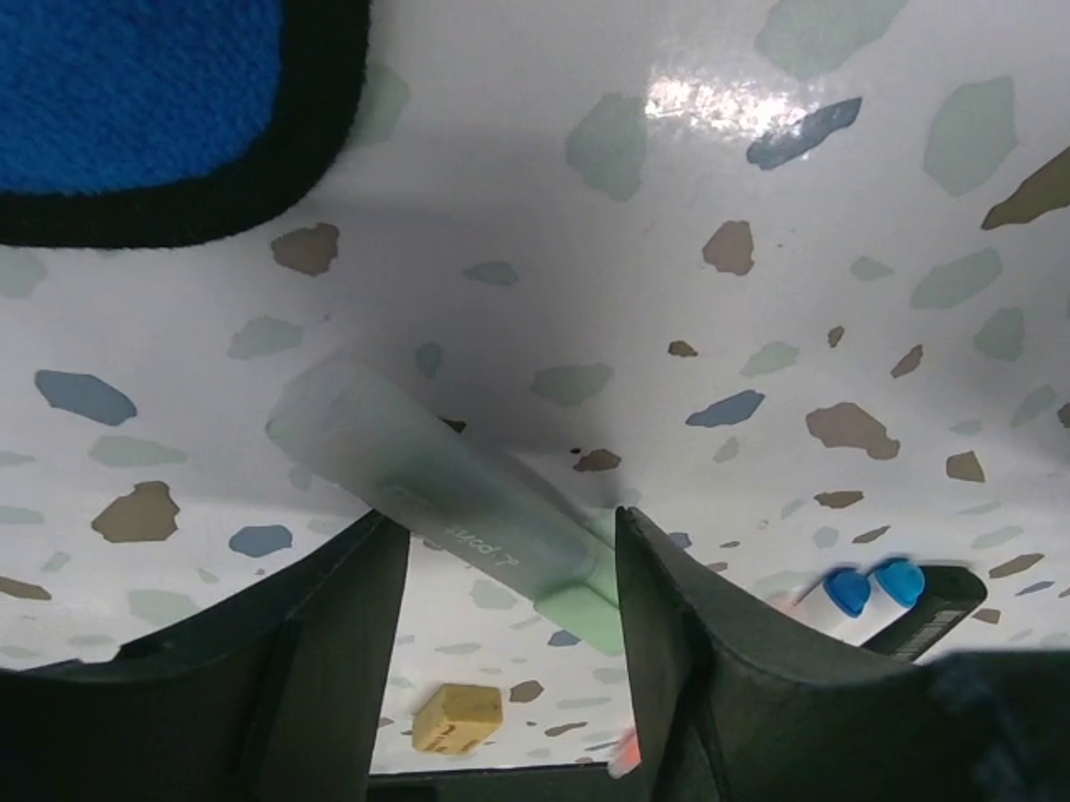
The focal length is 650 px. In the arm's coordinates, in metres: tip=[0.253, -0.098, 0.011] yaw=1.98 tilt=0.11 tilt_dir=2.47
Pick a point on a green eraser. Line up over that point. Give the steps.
Green eraser: at (574, 609)
Going straight down, the gripper lands at: (509, 513)
Gap right in the picture: about 0.014 m
Gap up in the picture: about -0.019 m
Picture right, in the arm's axes = (cos(yaw), sin(yaw)) = (cos(1.98), sin(1.98)) = (-0.398, 0.917)
Picture up, in the arm's axes = (-sin(yaw), cos(yaw)) = (-0.917, -0.398)
Move = gap right * picture right + gap up * picture up = 0.014 * (-0.398, 0.917) + (-0.019) * (-0.917, -0.398) = (0.012, 0.020) m
Target = tip + move = (0.253, -0.098) + (0.012, 0.020) = (0.265, -0.078) m
Distance to move = sqrt(0.012^2 + 0.020^2) = 0.023 m
Lined up to begin with (within 0.02 m)? 0.023 >= 0.02, so no
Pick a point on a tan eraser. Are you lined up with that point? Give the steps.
Tan eraser: at (458, 719)
Going straight down, the gripper lands at: (509, 513)
Gap right in the picture: about -0.020 m
Gap up in the picture: about -0.106 m
Picture right, in the arm's axes = (cos(yaw), sin(yaw)) = (cos(1.98), sin(1.98)) = (-0.398, 0.917)
Picture up, in the arm's axes = (-sin(yaw), cos(yaw)) = (-0.917, -0.398)
Move = gap right * picture right + gap up * picture up = -0.020 * (-0.398, 0.917) + (-0.106) * (-0.917, -0.398) = (0.105, 0.024) m
Target = tip + move = (0.253, -0.098) + (0.105, 0.024) = (0.358, -0.074) m
Distance to move = sqrt(0.105^2 + 0.024^2) = 0.108 m
Lined up (within 0.02 m)? 0.108 >= 0.02, so no
